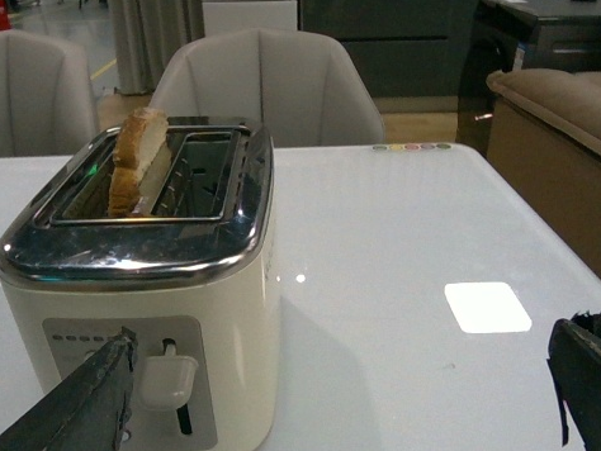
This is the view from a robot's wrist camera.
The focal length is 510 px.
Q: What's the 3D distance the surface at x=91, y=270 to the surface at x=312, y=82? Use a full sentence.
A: A straight line from the surface at x=91, y=270 to the surface at x=312, y=82 would be 82.9 centimetres long.
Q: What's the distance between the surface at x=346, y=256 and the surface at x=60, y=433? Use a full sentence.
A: The distance separating the surface at x=346, y=256 and the surface at x=60, y=433 is roughly 52.9 centimetres.
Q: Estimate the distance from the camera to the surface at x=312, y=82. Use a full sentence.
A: The image puts the surface at x=312, y=82 at a depth of 100.5 centimetres.
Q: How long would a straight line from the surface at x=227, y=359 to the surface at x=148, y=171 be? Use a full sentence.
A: The surface at x=227, y=359 and the surface at x=148, y=171 are 14.4 centimetres apart.
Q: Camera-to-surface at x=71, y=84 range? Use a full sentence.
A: Looking through the camera, the surface at x=71, y=84 is about 97.5 centimetres away.
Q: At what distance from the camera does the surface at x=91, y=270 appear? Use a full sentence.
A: The distance from the camera to the surface at x=91, y=270 is 24.6 centimetres.
